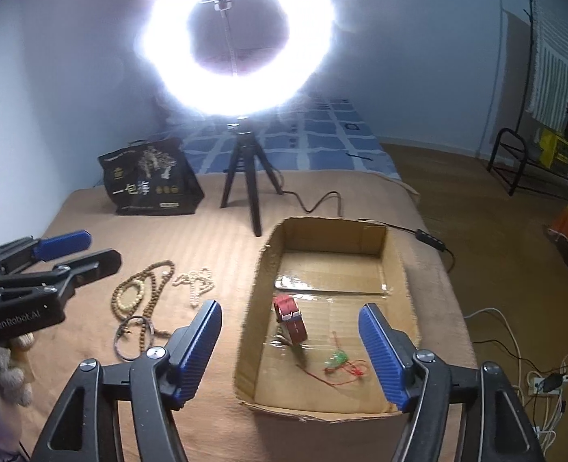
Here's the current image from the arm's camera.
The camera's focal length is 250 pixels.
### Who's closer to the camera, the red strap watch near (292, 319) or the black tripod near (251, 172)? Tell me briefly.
The red strap watch is closer to the camera.

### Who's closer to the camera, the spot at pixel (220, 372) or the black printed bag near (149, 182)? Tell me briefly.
The spot at pixel (220, 372) is closer to the camera.

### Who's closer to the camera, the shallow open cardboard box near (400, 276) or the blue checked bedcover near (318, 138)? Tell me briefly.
The shallow open cardboard box is closer to the camera.

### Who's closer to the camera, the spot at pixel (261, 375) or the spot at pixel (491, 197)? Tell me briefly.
The spot at pixel (261, 375) is closer to the camera.

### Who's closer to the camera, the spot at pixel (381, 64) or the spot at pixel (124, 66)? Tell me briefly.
The spot at pixel (124, 66) is closer to the camera.

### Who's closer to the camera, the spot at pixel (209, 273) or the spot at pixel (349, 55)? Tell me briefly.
The spot at pixel (209, 273) is closer to the camera.

